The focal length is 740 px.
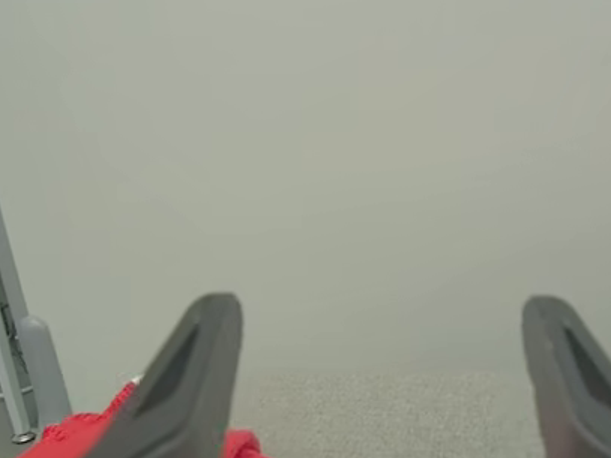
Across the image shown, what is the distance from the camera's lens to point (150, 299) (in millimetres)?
890

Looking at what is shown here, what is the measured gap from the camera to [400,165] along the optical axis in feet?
2.377

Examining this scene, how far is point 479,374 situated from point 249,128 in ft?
1.330

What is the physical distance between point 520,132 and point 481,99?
0.048 meters

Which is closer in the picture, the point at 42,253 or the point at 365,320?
the point at 365,320

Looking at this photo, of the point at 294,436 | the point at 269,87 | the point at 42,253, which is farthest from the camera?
the point at 42,253

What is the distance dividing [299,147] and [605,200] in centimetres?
30.6

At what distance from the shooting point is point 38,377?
3.241ft

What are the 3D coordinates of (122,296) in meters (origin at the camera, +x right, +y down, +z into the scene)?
(-0.213, 0.082, 0.903)

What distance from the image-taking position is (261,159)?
2.549ft

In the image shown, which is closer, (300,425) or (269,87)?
(300,425)

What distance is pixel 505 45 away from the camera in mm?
652

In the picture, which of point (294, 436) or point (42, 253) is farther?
point (42, 253)

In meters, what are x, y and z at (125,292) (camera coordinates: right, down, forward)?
(-0.208, 0.076, 0.898)

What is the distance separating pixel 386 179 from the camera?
73.4 centimetres

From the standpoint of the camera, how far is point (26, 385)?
1.141 metres

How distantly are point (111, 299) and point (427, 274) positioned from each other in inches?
15.41

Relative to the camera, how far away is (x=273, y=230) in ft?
2.618

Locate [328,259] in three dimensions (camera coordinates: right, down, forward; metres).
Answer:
(0.026, 0.033, 0.787)

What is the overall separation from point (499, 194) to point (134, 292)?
44.6 centimetres

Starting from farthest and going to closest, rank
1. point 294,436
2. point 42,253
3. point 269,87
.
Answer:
point 42,253 → point 269,87 → point 294,436

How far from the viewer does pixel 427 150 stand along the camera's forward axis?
709 mm

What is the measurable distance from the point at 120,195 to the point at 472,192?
0.395 meters
